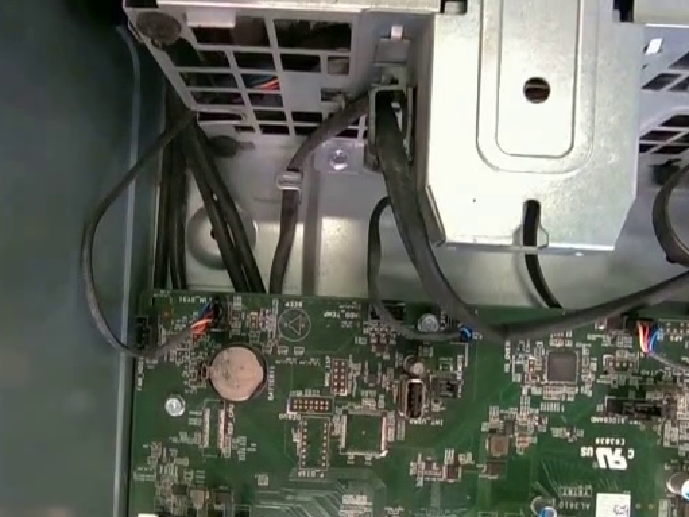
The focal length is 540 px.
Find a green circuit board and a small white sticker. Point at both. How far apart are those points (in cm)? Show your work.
Green circuit board: pixel (316, 421), depth ≈ 20.4 cm
Small white sticker: pixel (612, 505), depth ≈ 20.2 cm
Difference in the image plane ≈ 11.7 cm
Depth difference = 20.4 − 20.2 = 0.2 cm
Straight-line distance = √(difference in the image plane² + depth difference²) = √(11.7² + 0.2²) = 11.7 cm
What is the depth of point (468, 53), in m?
0.121
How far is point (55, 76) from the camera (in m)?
0.142
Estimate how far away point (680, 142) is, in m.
0.194
